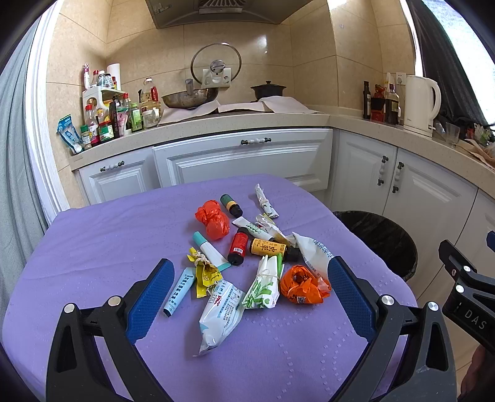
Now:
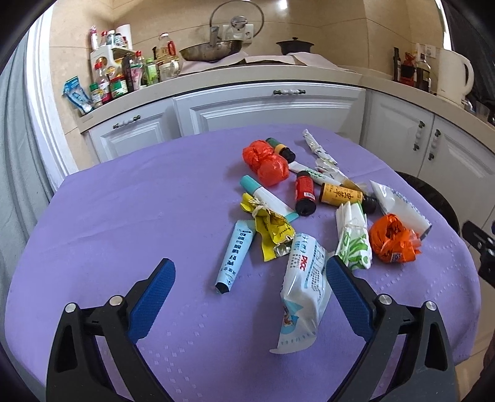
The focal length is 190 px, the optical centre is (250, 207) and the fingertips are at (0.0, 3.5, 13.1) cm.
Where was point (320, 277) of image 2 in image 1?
[234, 311]
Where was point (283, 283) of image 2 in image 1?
[202, 313]
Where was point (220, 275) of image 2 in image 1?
[166, 305]
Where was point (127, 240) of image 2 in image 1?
[109, 276]
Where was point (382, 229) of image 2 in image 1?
[288, 278]
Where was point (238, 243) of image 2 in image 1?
[181, 284]
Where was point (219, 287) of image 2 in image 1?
[165, 312]
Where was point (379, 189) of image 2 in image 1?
[302, 242]
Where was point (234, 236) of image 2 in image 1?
[180, 279]
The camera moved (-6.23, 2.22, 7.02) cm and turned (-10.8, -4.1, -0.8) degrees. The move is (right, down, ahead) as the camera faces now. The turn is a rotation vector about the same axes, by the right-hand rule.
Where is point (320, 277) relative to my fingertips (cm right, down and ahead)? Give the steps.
Match in image 1: (234, 311)
Lens distortion: too large to triangulate
Depth by eye ≈ 13.9 cm
Right of the camera ≈ 5.7 cm
Down from the camera ≈ 5.7 cm
From the fingertips = (right, down, depth) − fingertips = (5.7, 5.7, 13.9) − (0.0, 3.5, 13.1) = (5.7, 2.2, 0.8) cm
Would the fingertips close on that exact spot? no
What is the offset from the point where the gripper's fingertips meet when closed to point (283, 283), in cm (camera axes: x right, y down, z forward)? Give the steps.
Match in image 1: (202, 313)
Lens distortion: too large to triangulate
Depth by eye ≈ 12.8 cm
Right of the camera ≈ 2.4 cm
Down from the camera ≈ 5.5 cm
From the fingertips = (right, down, depth) − fingertips = (2.4, 5.5, 12.8) − (0.0, 3.5, 13.1) = (2.4, 2.0, -0.3) cm
Would the fingertips close on that exact spot? no
